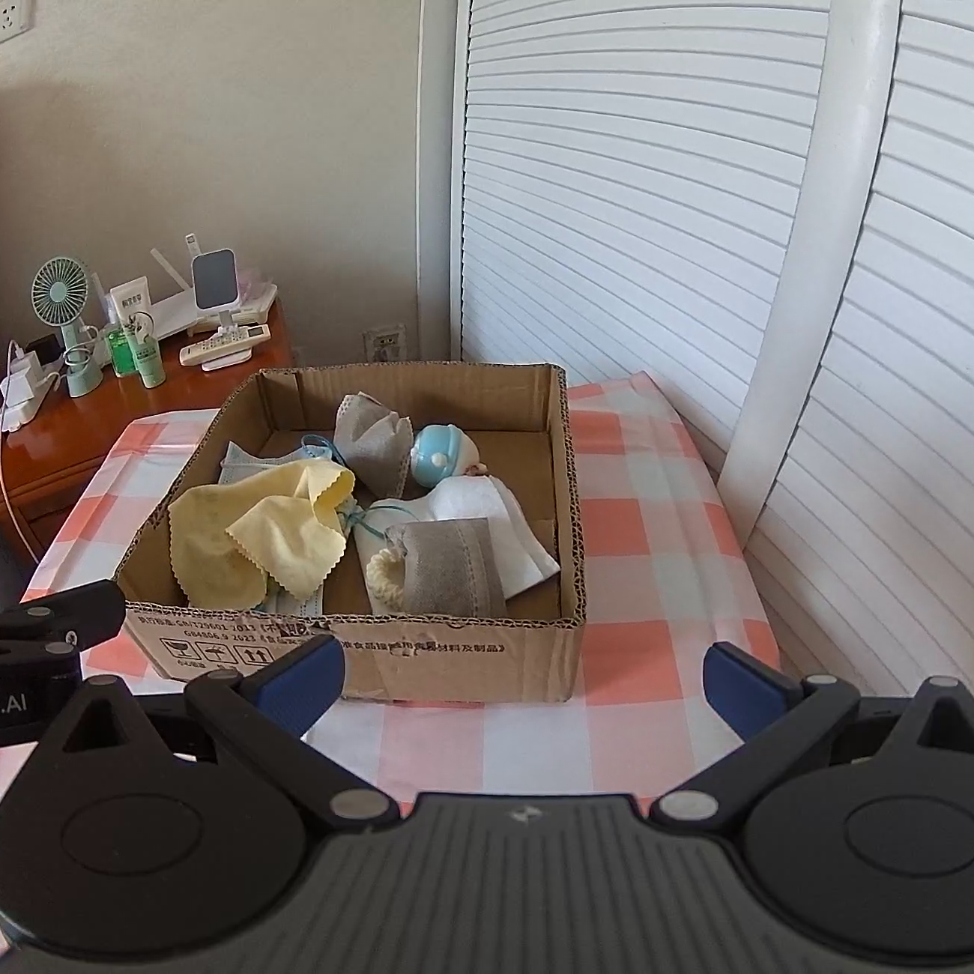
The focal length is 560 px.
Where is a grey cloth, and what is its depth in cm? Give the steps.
Pixel: (451, 576)
Endpoints: (404, 580), (494, 561)
Apparent size = sqrt((494 - 404)**2 + (580 - 561)**2) = 92 px
Real size ~ 5.3 cm
Distance from the camera = focal length * real size / apparent size = 560 * 5.3 / 92 = 32.3 cm
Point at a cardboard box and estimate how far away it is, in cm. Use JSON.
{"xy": [513, 410], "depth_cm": 45.1}
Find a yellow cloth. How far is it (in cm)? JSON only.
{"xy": [272, 522], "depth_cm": 31.5}
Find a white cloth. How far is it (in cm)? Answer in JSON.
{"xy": [521, 560], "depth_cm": 33.6}
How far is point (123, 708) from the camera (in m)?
0.072
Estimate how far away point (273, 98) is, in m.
0.654
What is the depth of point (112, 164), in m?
0.577
